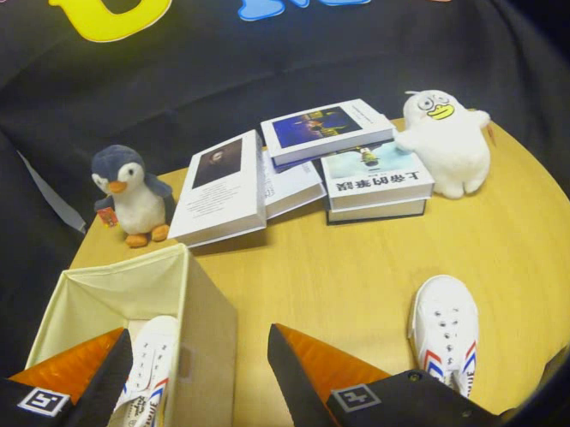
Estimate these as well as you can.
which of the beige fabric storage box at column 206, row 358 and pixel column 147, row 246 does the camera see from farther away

Pixel column 147, row 246.

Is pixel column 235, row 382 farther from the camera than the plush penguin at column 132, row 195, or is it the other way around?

The plush penguin at column 132, row 195.

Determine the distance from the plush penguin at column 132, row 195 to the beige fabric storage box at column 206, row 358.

Approx. 38.2 centimetres.

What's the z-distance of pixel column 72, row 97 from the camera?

Approx. 60.0 centimetres.

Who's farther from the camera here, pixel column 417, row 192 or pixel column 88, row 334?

Pixel column 417, row 192.

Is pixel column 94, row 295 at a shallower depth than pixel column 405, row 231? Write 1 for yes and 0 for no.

1

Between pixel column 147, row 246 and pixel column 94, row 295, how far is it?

Approx. 23.4 centimetres.

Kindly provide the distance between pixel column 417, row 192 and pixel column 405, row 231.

Approx. 7.2 centimetres.

